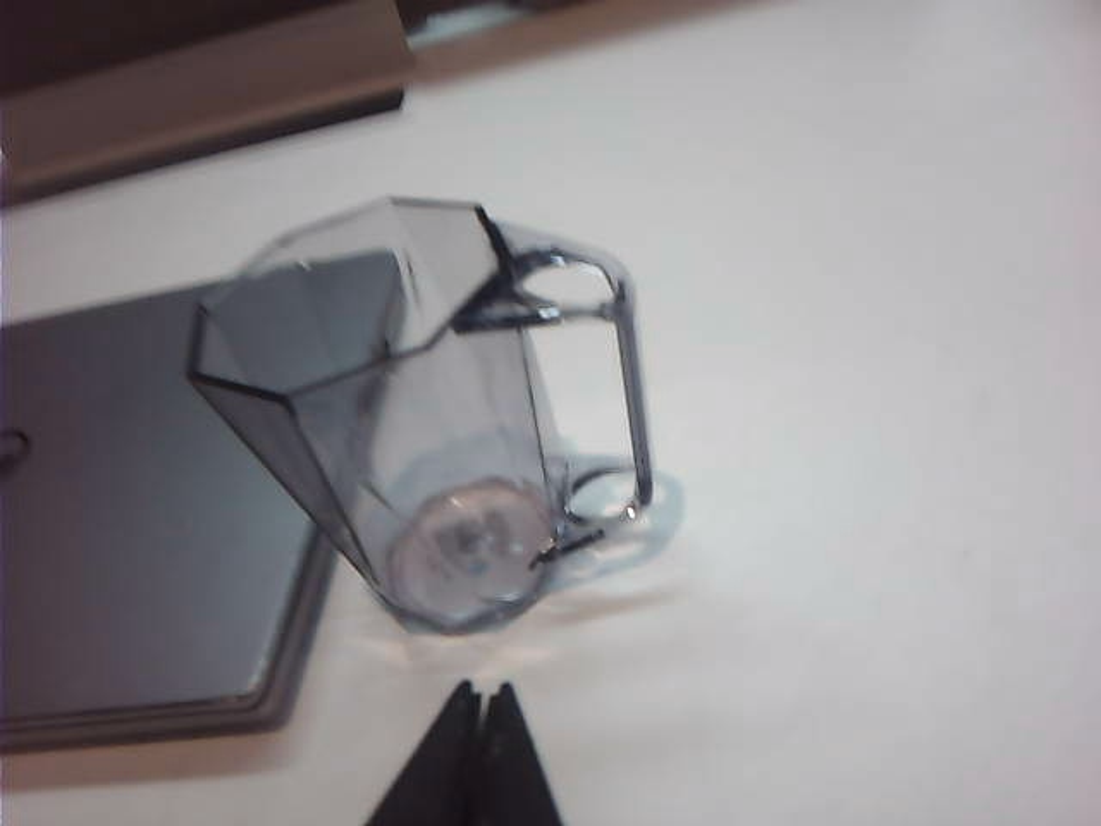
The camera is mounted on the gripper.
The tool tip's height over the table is 0.109 metres.
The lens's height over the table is 0.197 metres.
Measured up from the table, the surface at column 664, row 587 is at 0.000 metres.
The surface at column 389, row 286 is 0.082 metres above the table.
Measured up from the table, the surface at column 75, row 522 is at 0.021 metres.
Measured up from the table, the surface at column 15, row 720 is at 0.018 metres.
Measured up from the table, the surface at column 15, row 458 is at 0.022 metres.
